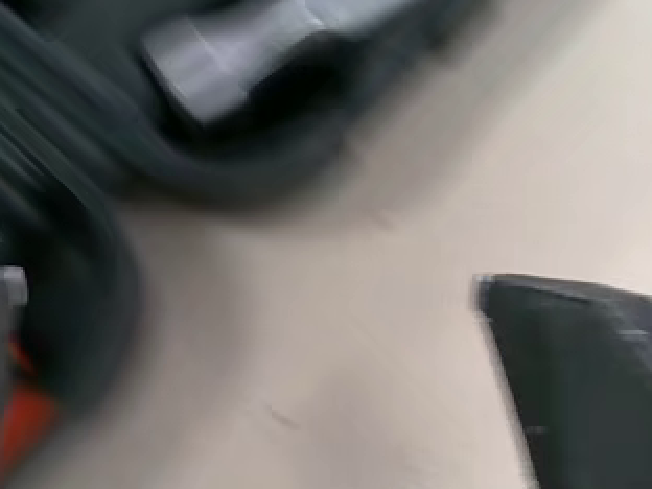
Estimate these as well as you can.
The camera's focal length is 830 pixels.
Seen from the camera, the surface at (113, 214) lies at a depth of 165 millimetres.
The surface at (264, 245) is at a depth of 172 millimetres.
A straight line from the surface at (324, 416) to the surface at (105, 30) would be 92 millimetres long.
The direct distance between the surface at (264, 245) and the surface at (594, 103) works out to 72 millimetres.
